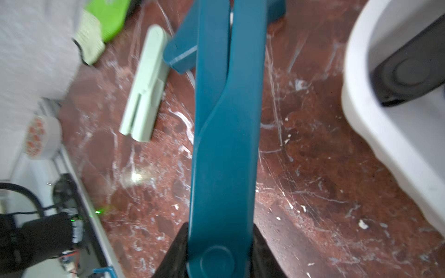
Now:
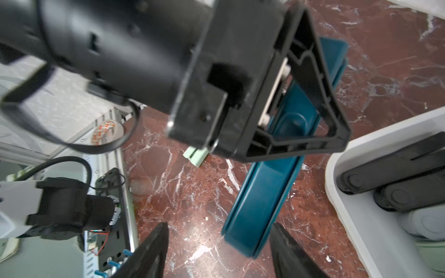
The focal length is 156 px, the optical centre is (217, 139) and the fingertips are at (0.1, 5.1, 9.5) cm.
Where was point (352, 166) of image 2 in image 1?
[395, 48]
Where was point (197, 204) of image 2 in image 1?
[161, 191]
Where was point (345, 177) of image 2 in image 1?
[385, 73]
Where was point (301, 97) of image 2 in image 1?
out of view
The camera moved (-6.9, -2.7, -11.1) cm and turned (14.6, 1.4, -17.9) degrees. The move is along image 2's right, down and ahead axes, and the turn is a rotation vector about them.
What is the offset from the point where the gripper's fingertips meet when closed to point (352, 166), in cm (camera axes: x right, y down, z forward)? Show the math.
Match in image 1: (395, 48)
Lens distortion: small
Corrected for the turn = (395, 48) rotated by (-14.6, -1.4, 17.9) degrees = (387, 147)
Disparity in x = 387 - 352 = 35 px
Pixels from centre = 387 - 217 = 170 px
Depth = (focal length * move right - pixels from centre * move ahead) / disparity = (156 * (-6.9) - 170 * (-11.1)) / 35 = (-1076.4 - (-1887)) / 35 = 810.6 / 35 = 23.2 cm
Right of the camera ≈ 20.2 cm
Down from the camera ≈ 3.7 cm
From the fingertips = (right, down, depth) - fingertips = (20.2, 3.7, 23.2) - (0.1, 5.1, 9.5) = (20.1, -1.4, 13.7) cm
Would closing now pinch that exact spot? no
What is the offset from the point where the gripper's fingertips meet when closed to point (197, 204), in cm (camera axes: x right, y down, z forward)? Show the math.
Match in image 1: (161, 191)
Lens distortion: small
Corrected for the turn = (161, 191) rotated by (-14.6, -1.4, 17.9) degrees = (128, 216)
Disparity in x = 128 - 197 = -69 px
Pixels from centre = 128 - 217 = -89 px
Depth = (focal length * move right - pixels from centre * move ahead) / disparity = (156 * (-6.9) - (-89) * (-11.1)) / (-69) = (-1076.4 - 987.9) / (-69) = -2064.3 / (-69) = 29.9 cm
Right of the camera ≈ -3.8 cm
Down from the camera ≈ 11.6 cm
From the fingertips = (right, down, depth) - fingertips = (-3.8, 11.6, 29.9) - (0.1, 5.1, 9.5) = (-3.9, 6.5, 20.4) cm
Would closing now pinch that exact spot? no
